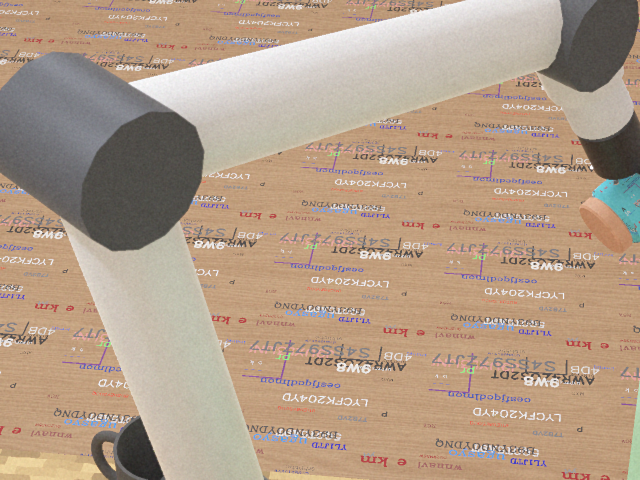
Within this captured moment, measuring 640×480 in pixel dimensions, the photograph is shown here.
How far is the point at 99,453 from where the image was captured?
1.33m

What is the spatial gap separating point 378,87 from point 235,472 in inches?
11.76

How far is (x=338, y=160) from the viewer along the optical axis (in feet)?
10.91

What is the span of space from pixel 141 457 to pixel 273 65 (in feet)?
1.55

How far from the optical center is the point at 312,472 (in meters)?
2.57

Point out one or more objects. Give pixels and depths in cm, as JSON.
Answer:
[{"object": "jar", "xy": [614, 213], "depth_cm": 138.4}]

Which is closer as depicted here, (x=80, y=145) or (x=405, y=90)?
(x=80, y=145)

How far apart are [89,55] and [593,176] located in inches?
50.98

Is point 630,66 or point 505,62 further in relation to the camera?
point 630,66

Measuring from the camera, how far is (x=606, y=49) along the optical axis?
1248 mm

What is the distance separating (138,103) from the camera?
87.8 cm

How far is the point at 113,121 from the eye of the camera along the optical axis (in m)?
0.86

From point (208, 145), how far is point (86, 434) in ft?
5.89

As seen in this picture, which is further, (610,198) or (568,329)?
(568,329)

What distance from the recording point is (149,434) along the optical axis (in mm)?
1079

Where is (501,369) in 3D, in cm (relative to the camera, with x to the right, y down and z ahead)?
(33.1, 23.6, 276.1)

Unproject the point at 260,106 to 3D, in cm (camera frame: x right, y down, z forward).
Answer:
(-3.8, -8.6, 97.3)

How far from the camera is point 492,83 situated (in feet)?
3.88
